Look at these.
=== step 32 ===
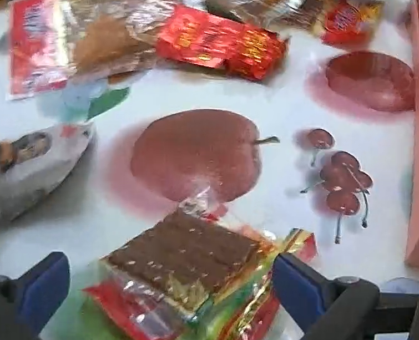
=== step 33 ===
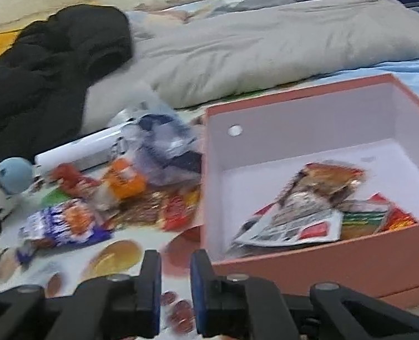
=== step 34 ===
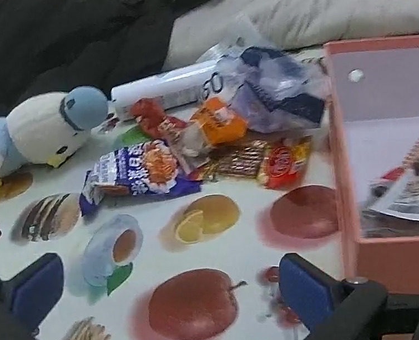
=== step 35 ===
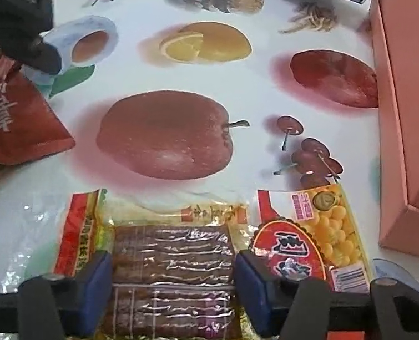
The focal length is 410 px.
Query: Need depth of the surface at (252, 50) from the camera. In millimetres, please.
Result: 333
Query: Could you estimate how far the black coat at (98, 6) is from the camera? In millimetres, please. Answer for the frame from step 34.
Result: 757
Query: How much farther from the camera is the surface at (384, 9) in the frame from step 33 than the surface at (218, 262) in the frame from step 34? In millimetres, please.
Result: 644
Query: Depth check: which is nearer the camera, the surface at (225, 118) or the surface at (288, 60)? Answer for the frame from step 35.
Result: surface at (225, 118)
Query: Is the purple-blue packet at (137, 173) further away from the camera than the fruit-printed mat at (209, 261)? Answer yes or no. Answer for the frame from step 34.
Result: yes
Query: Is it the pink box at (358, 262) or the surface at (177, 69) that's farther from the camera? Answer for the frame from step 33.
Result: surface at (177, 69)
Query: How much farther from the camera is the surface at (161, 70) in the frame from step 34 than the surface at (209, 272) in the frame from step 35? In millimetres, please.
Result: 625
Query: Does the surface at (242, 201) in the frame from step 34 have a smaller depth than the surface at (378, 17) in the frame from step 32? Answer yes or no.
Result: no
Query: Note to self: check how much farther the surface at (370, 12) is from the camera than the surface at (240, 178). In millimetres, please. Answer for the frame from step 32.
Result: 120
